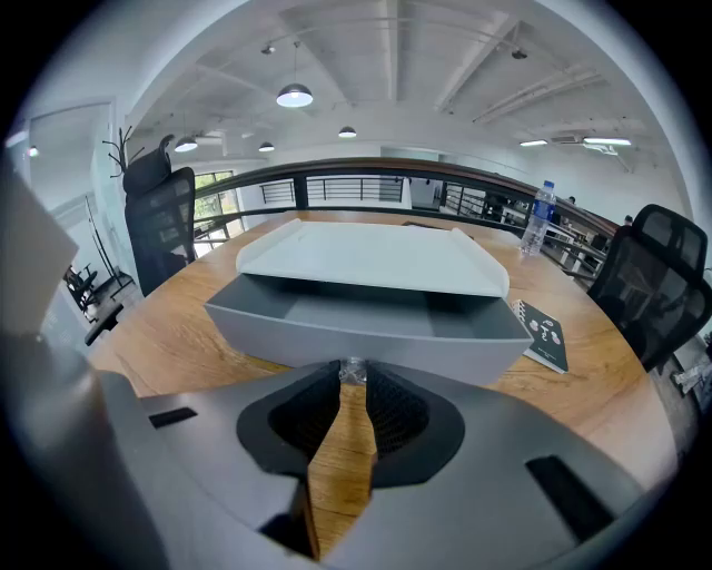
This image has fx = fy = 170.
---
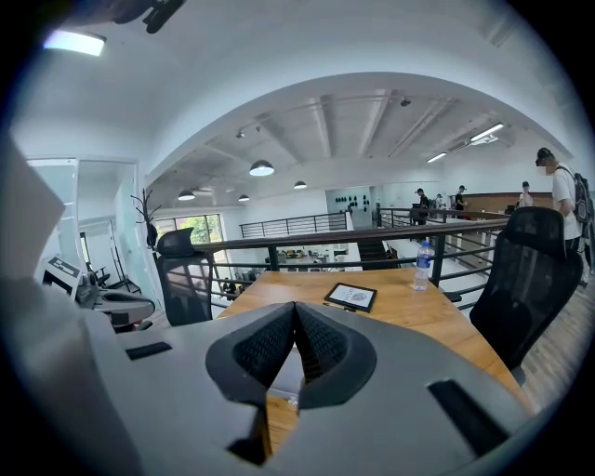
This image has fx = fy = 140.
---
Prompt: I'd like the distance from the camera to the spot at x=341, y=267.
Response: 0.98 meters

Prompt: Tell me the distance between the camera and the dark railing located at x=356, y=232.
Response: 0.91 meters

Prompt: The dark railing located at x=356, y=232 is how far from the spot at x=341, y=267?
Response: 0.27 meters

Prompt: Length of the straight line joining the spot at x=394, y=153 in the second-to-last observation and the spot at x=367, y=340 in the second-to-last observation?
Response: 6.17 meters

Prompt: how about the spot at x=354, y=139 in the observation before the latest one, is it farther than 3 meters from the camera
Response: Yes

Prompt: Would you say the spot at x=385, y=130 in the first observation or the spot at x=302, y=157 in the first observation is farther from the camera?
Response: The spot at x=302, y=157 in the first observation

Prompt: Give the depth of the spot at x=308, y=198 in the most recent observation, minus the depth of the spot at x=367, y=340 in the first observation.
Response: 6.14 meters

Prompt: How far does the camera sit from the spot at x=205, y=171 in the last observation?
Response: 4.58 meters

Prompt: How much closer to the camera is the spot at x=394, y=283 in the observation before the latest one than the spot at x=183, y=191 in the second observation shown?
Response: 3.38 meters

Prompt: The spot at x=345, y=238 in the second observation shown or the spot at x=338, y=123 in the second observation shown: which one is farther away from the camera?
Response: The spot at x=338, y=123 in the second observation shown

